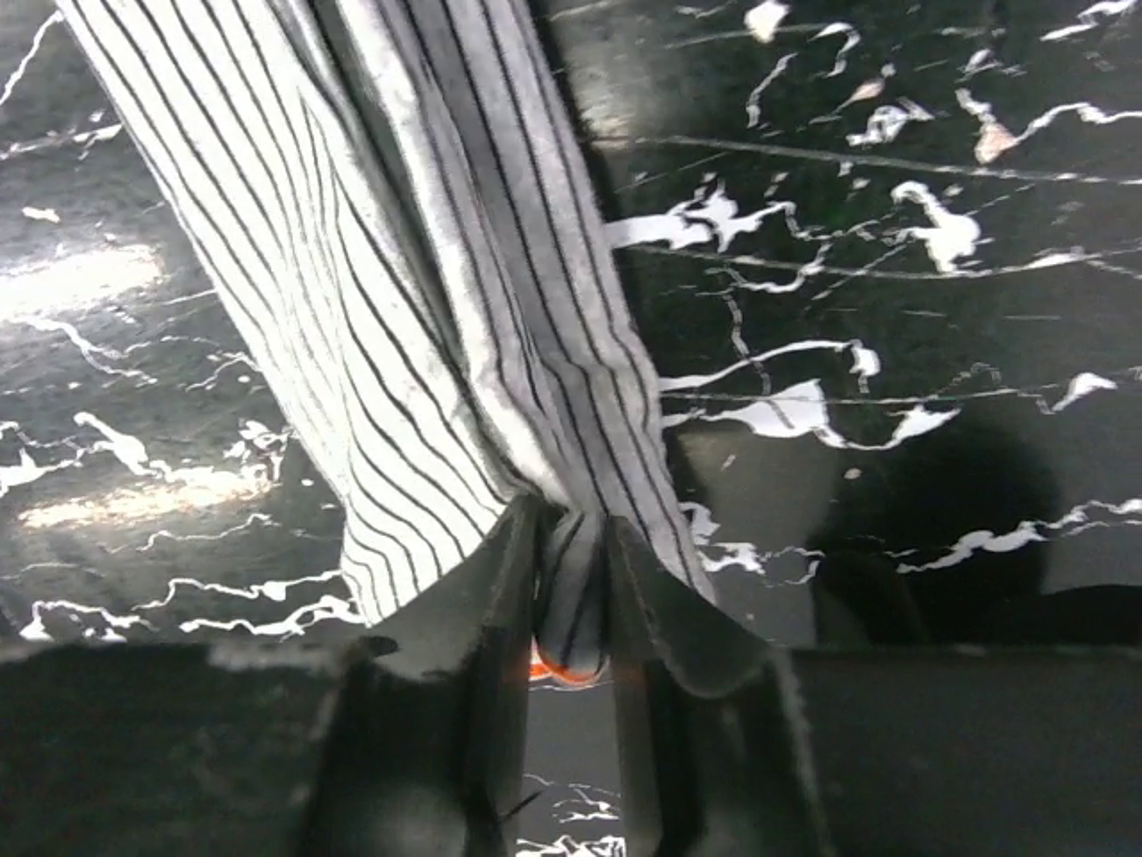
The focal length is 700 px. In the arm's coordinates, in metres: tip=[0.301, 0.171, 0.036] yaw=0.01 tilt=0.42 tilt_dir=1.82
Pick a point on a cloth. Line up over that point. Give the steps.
Cloth: at (366, 161)
Where the gripper would land: (569, 527)
Error right in the image ≈ -0.037 m
Error up in the image ≈ 0.071 m
Image right, in the arm's axes = (cos(yaw), sin(yaw)) = (cos(0.01), sin(0.01)) = (1.000, 0.010)
Image up, in the arm's axes = (-sin(yaw), cos(yaw)) = (-0.010, 1.000)
Move = error right · image right + error up · image up = -0.037 · (1.000, 0.010) + 0.071 · (-0.010, 1.000) = (-0.038, 0.071) m
Target = tip + move = (0.301, 0.171) + (-0.038, 0.071) = (0.263, 0.242) m
Distance to move = √((-0.038)² + 0.071²) = 0.081 m
Lined up before the move (within 0.02 m)? 0.081 ≥ 0.02, so no
